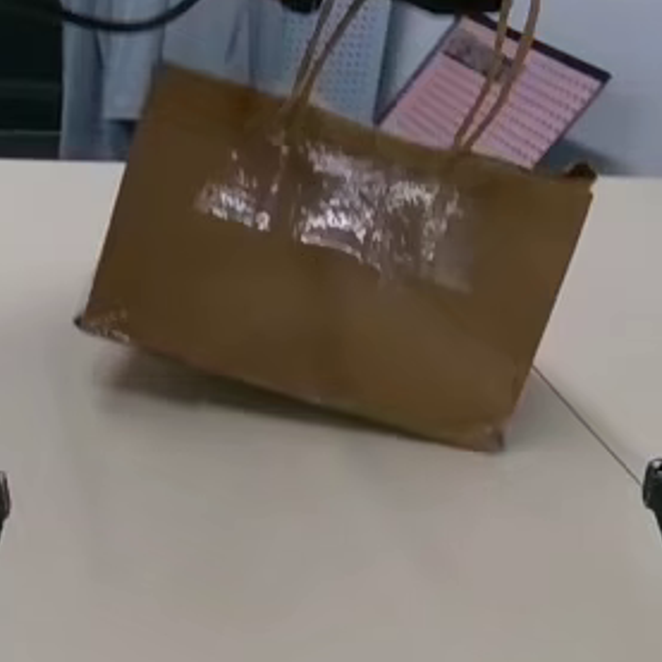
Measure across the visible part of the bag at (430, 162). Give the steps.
Real span ≈ 19.1 cm
Edge pixels: (164, 73), (586, 214)
Apparent span = sqrt((586 - 164)^2 + (214 - 73)^2) = 445 px
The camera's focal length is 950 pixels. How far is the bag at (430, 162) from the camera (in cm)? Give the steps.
Depth = focal length * real span / apparent span = 950 * 19.1 / 445 = 40.8 cm
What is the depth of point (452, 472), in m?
0.408
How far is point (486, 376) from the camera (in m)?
0.416
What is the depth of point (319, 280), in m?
0.414
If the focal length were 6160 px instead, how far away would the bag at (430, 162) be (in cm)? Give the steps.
Depth = focal length * real span / apparent span = 6160 * 19.1 / 445 = 264.4 cm
